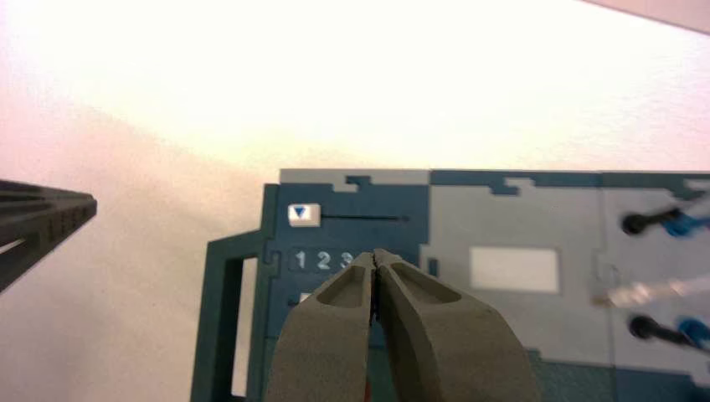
* **camera-nearest of the point at [606, 132] and the point at [67, 150]:** point at [606, 132]
* **camera-nearest of the point at [74, 74] and the point at [391, 95]:** point at [391, 95]
* **camera-nearest of the point at [167, 328] and the point at [316, 248]:** point at [316, 248]
* **measured distance the point at [67, 150] to the point at [167, 328] (cm):** 22.4
* **range to the point at [63, 38] (cm):** 40.6
